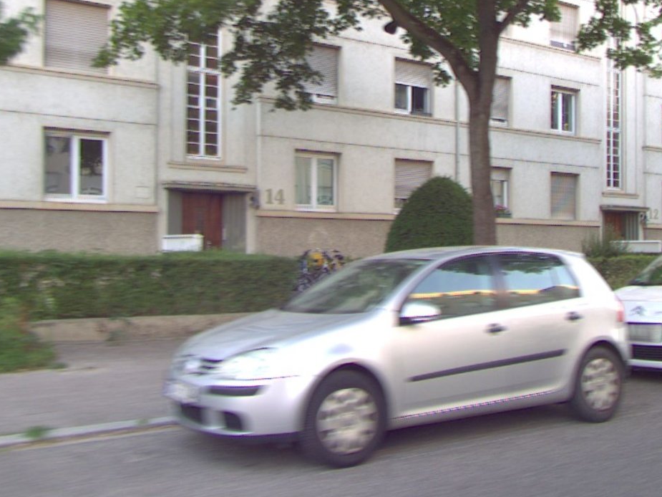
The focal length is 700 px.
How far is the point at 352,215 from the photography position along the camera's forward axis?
21.0m

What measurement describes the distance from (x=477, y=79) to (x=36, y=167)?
10175 mm

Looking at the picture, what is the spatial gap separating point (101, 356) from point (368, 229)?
13466 mm

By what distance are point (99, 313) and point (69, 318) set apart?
454 mm

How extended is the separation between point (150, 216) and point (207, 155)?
7.93 feet

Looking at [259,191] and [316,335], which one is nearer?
[316,335]

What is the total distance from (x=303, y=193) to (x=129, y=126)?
5.71m

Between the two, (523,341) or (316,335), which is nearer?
(316,335)

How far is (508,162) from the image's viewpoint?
2472cm

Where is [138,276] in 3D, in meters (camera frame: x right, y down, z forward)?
(-2.90, 0.41, 10.45)

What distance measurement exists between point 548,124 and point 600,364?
2145 cm

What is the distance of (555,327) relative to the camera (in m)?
5.94

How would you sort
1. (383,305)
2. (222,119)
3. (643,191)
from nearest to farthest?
(383,305), (222,119), (643,191)

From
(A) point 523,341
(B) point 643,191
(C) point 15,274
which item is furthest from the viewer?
(B) point 643,191

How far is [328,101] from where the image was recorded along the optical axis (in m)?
20.4

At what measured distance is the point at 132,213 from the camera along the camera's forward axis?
17262mm

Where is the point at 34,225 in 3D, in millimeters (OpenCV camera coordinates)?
(-6879, -498, 15998)

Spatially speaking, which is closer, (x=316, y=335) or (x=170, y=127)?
(x=316, y=335)

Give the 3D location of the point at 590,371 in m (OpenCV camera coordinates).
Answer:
(2.19, 1.00, 6.11)

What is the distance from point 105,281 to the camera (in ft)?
33.3

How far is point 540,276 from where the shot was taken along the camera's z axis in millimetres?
6189

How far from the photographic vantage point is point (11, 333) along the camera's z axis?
8.21m

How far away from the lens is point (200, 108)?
18.8 metres
